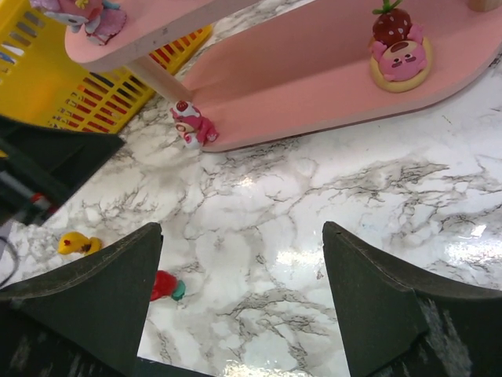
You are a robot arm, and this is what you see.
Question: Checking alignment with the yellow toy near [74, 241]: does the arm go left or right? Tell me briefly.
Answer: The yellow toy near [74, 241]? left.

Question: Would the gripper have to move left or right to meet the red toy near [166, 286]? Tell me briefly.
Answer: Left!

Question: How far ahead of the fingertips, along the gripper's axis, is the marble in metres? Tell me briefly.
Answer: 0.110 m more.

Question: Robot, how far forward along the tool axis is the red toy near [166, 286] from your fingertips in metres? Tell me briefly.
Answer: 0.061 m from the fingertips.

